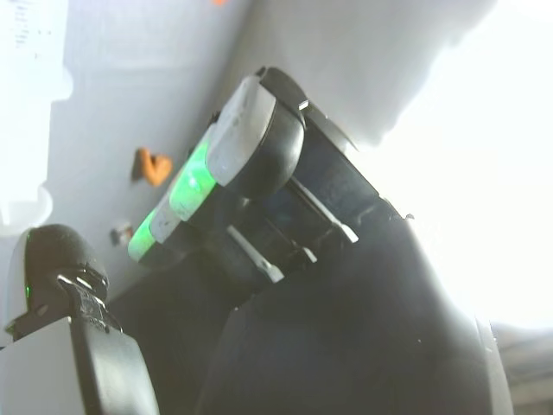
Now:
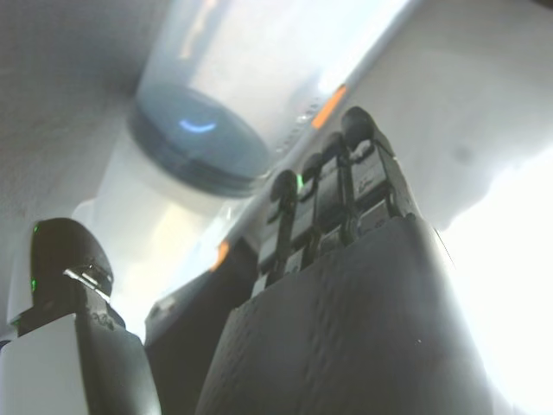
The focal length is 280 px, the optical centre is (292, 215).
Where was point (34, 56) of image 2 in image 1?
out of view
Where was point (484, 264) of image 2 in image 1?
[436, 161]
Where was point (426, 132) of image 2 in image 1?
[356, 17]
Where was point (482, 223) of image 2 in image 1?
[428, 114]
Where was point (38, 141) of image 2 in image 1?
out of view
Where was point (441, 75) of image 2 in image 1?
out of view
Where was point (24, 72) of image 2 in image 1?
out of view
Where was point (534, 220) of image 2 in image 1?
[479, 103]
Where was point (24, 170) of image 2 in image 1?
out of view
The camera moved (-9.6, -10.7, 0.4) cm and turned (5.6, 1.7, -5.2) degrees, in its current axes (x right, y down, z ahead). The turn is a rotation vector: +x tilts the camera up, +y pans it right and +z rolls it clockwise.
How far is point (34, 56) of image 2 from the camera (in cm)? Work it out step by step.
In image 1: out of view, so can't triangulate
Depth ~ 9.3 cm
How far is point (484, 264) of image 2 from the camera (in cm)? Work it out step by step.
In image 1: (436, 161)
Lens distortion: small
Without the rotation = (436, 161) rotated by (-5.6, -1.7, 5.2) degrees = (427, 202)
Disparity in y = 202 - 264 = -62 px
Pixels from centre = 202 - 215 = -13 px
Depth = (focal length * move down - pixels from centre * move ahead) / disparity = (280 * (-10.7) - (-13) * 0.4) / (-62) = (-2996 - (-5.2)) / (-62) = -2990.8 / (-62) = 48.2 cm
